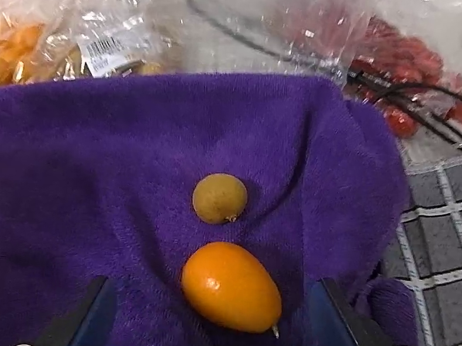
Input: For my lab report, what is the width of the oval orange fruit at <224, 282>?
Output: From the image, the width of the oval orange fruit at <224, 282> is estimated at 4.2 cm.
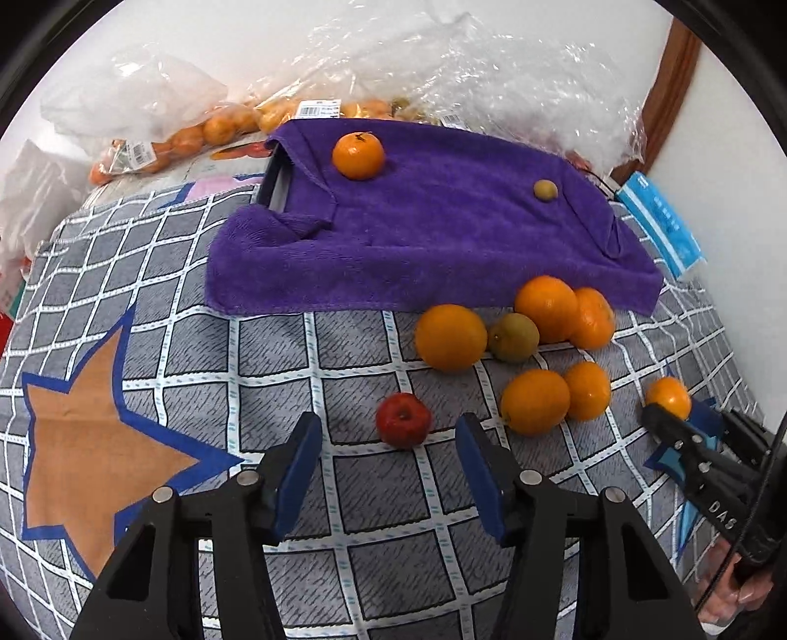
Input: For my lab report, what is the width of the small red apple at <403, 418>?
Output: From the image, the width of the small red apple at <403, 418> is estimated at 2.3 cm.
